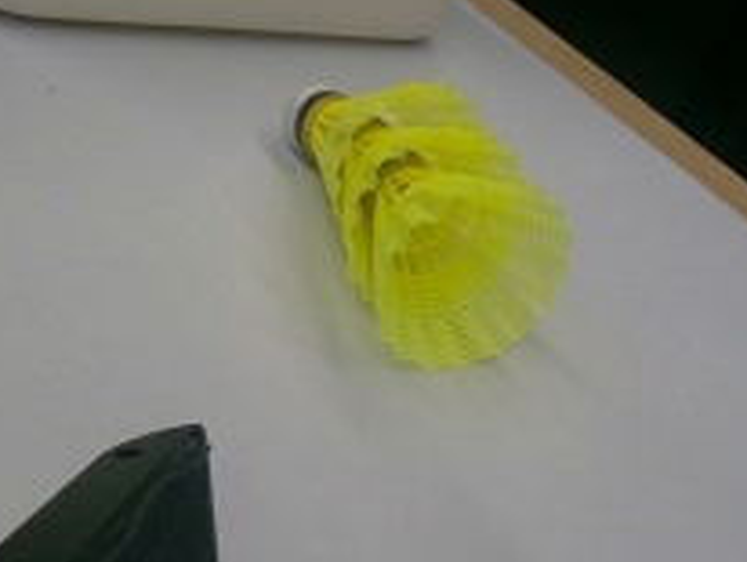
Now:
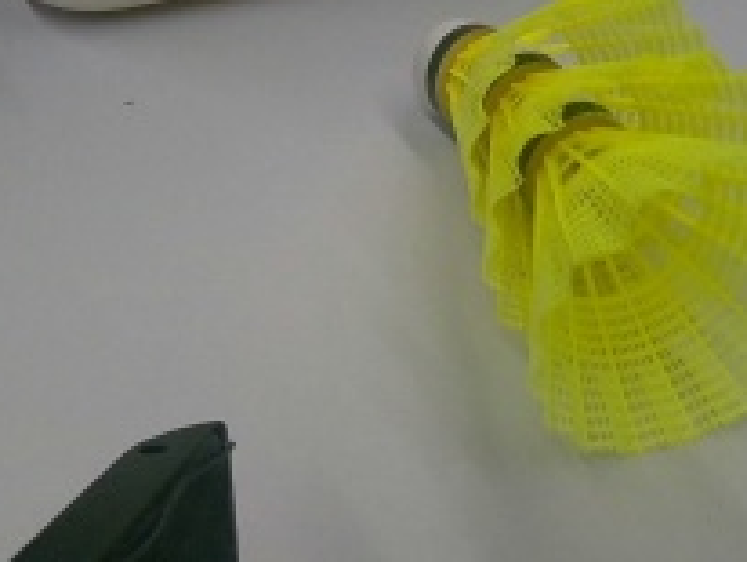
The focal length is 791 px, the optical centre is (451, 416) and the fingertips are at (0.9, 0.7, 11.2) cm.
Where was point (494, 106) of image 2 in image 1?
[358, 141]
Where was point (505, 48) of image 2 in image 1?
[361, 111]
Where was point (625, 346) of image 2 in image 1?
[424, 306]
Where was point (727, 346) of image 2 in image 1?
[485, 312]
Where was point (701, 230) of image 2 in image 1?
[476, 238]
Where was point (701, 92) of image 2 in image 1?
[481, 156]
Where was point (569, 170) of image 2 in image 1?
[401, 187]
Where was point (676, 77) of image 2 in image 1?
[467, 145]
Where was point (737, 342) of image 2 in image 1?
[492, 310]
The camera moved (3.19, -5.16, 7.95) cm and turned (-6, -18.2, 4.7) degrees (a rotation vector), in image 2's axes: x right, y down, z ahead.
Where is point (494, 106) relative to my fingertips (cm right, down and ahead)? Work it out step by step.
In image 1: (358, 141)
Lens distortion: small
With the camera's turn undone = (358, 141) rotated by (6, 18.2, -4.7) degrees = (586, 39)
Disparity in x = 586 - 494 = 92 px
Pixels from centre = 586 - 451 = 135 px
Depth = (focal length * move right - pixels from centre * move ahead) / disparity = (791 * 3.19 - 135 * 7.95) / 92 = (2523.29 - 1073.25) / 92 = 1450.04 / 92 = 15.8 cm
Right of the camera = (x - centre x) * depth / focal length = (494 - 451) * 15.8 / 791 = 0.9 cm
Down from the camera = (y - centre y) * depth / focal length = (106 - 416) * 15.8 / 791 = -6.2 cm
Offset = (right, down, depth) - fingertips = (0.9, -6.2, 15.8) - (0.9, 0.7, 11.2) = (0.0, -6.9, 4.6) cm
Between the fingers? no
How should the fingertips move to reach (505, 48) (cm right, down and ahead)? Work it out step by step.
In image 1: (361, 111)
Lens distortion: small
With the camera's turn undone = (361, 111) rotated by (6, 18.2, -4.7) degrees = (587, 6)
Disparity in x = 587 - 505 = 82 px
Pixels from centre = 587 - 451 = 136 px
Depth = (focal length * move right - pixels from centre * move ahead) / disparity = (791 * 3.19 - 136 * 7.95) / 82 = (2523.29 - 1081.2) / 82 = 1442.09 / 82 = 17.6 cm
Right of the camera = (x - centre x) * depth / focal length = (505 - 451) * 17.6 / 791 = 1.2 cm
Down from the camera = (y - centre y) * depth / focal length = (48 - 416) * 17.6 / 791 = -8.2 cm
Offset = (right, down, depth) - fingertips = (1.2, -8.2, 17.6) - (0.9, 0.7, 11.2) = (0.3, -8.9, 6.4) cm
Between the fingers? no
